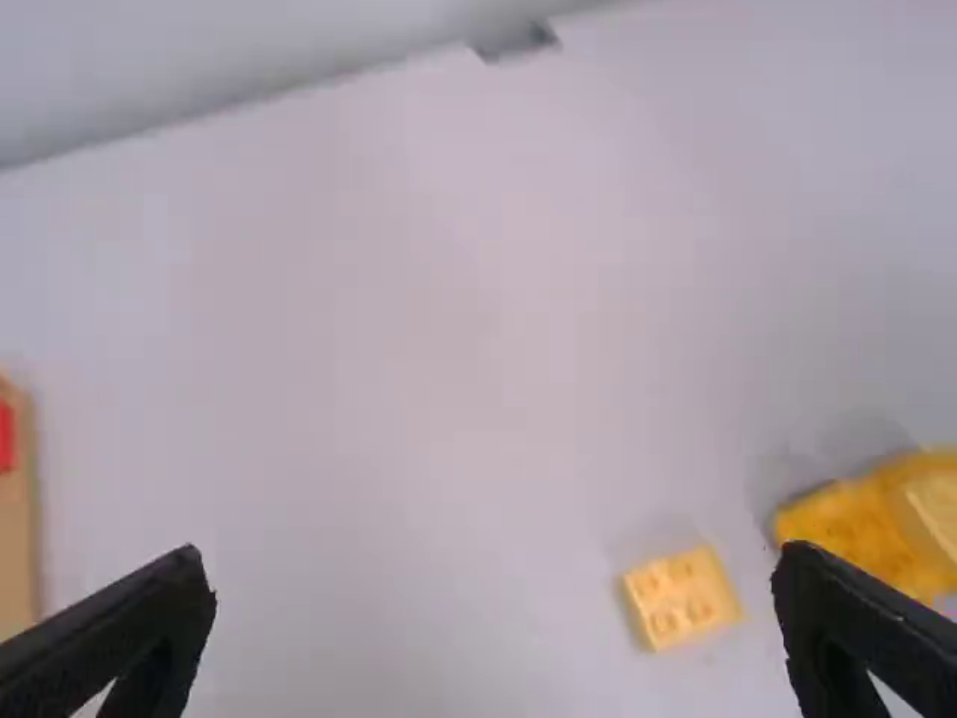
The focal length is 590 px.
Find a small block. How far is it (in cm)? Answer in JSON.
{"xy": [684, 597], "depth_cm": 24.2}
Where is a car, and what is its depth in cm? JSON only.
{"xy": [860, 536], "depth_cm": 25.1}
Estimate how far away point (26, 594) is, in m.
0.263
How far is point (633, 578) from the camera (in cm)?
24.8
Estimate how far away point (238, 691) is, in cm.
24.6
